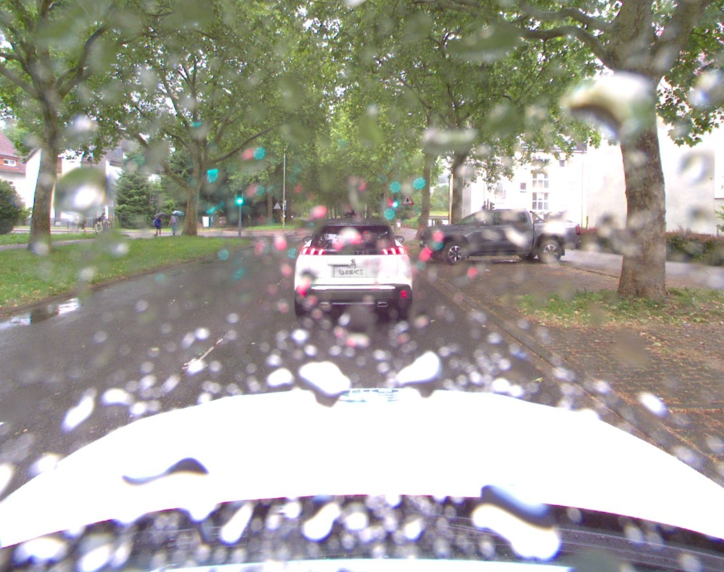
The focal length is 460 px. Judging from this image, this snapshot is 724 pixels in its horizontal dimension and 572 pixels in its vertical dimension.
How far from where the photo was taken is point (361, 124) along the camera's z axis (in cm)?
2949

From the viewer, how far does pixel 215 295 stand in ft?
30.2

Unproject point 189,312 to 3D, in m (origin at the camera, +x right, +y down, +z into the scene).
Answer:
(-2.72, 0.39, 7.36)

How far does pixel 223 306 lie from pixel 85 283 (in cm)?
394

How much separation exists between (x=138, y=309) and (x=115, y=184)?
163 feet

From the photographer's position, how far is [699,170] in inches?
883

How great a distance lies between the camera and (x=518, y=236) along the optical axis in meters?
15.2

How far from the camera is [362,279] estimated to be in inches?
256

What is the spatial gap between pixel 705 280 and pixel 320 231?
9.39 meters

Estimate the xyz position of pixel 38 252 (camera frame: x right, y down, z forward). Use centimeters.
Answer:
(-992, -103, 1397)

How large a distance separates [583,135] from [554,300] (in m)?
14.5

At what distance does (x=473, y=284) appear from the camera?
10537 mm

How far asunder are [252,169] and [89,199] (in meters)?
17.8

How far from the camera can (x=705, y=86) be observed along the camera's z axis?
9771mm

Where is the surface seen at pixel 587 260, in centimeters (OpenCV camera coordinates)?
(756, -89, 1566)

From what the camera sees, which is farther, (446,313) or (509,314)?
(509,314)

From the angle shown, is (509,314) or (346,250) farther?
(509,314)

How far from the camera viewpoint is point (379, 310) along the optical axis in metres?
6.52

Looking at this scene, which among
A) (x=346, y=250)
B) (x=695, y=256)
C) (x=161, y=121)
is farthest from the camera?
(x=161, y=121)

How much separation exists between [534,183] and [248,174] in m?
34.8

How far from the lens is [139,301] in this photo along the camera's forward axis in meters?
8.43

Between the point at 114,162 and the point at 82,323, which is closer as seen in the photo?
the point at 82,323

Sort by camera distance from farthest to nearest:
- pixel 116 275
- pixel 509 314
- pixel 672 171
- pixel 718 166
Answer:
pixel 672 171 → pixel 718 166 → pixel 116 275 → pixel 509 314
